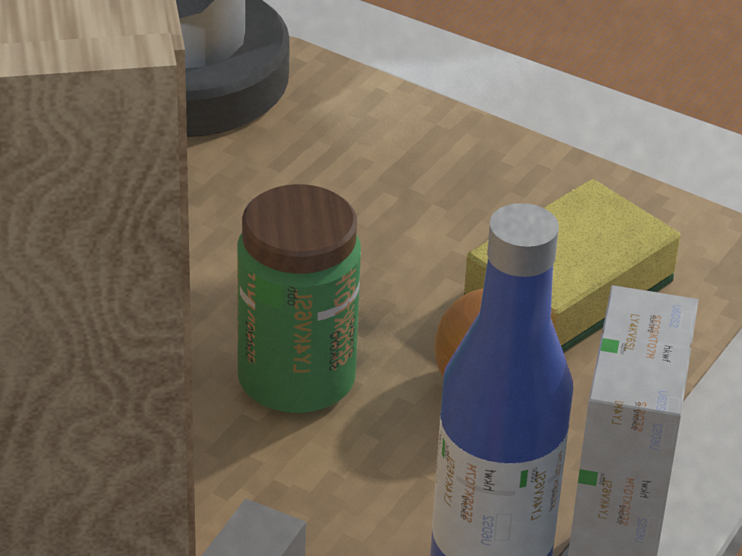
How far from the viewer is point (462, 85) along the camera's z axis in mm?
1465

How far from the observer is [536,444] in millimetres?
1030

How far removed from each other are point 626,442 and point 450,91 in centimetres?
49.9

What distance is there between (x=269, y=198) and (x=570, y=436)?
0.21m

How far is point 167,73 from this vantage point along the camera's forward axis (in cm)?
69.6

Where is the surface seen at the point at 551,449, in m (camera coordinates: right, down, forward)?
(0.083, 0.079, 1.039)

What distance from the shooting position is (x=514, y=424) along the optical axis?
1.02 m

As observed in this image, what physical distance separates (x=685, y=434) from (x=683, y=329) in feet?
0.67

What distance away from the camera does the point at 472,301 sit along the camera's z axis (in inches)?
47.53

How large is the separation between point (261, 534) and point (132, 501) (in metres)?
0.28

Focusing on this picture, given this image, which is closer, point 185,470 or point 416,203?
point 185,470

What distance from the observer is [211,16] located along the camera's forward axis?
4.545ft

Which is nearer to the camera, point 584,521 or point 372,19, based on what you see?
point 584,521

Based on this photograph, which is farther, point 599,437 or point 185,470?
point 599,437

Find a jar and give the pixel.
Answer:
(298, 298)

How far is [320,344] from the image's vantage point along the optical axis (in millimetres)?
1185

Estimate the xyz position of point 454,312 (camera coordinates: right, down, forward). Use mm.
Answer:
(45, 18, 1209)

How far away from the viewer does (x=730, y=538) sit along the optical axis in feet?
3.83
